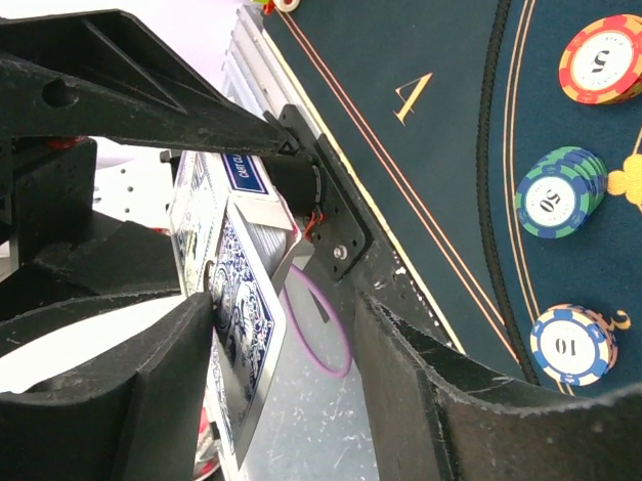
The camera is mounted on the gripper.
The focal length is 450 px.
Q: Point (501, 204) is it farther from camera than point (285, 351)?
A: nope
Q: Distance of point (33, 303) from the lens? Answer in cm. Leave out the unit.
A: 15.8
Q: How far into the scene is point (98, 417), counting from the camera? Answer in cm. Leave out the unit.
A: 5.3
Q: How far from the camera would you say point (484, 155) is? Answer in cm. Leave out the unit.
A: 30.0
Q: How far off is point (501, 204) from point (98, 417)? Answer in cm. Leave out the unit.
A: 28.2
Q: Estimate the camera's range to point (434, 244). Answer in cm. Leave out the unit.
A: 34.3
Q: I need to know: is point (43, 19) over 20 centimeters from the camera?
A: nope
